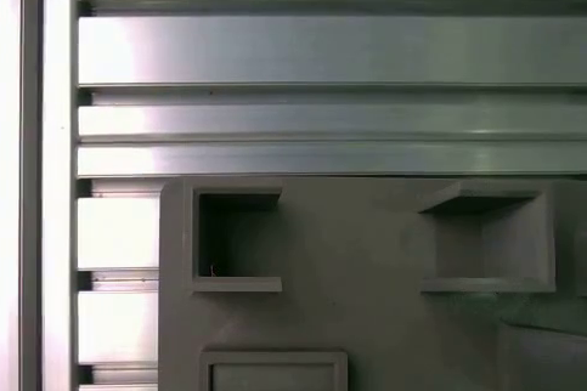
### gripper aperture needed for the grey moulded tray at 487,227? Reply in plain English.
The grey moulded tray at 487,227: about 1.9 in.

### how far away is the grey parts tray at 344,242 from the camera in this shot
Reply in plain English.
I'd estimate 7.9 in.

